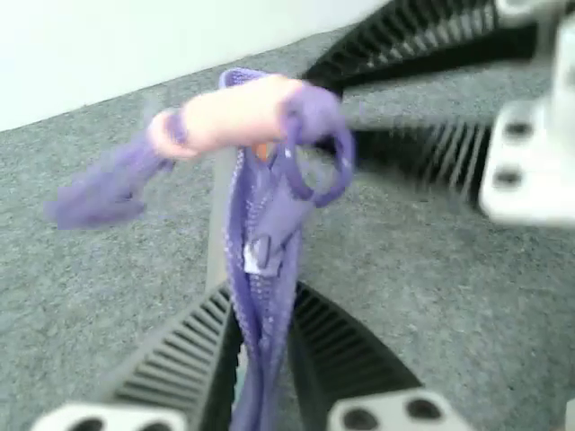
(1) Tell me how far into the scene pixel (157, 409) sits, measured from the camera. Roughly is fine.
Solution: 8 centimeters
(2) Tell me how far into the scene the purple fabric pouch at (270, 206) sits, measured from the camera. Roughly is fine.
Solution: 10 centimeters
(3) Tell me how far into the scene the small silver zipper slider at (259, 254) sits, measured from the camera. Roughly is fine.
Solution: 10 centimeters
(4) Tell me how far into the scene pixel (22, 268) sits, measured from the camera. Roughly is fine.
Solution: 30 centimeters
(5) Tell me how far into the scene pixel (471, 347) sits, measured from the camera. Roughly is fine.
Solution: 27 centimeters
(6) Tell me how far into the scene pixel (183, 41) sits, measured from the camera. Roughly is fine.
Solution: 40 centimeters
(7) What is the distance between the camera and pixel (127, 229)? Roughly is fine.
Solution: 32 centimeters
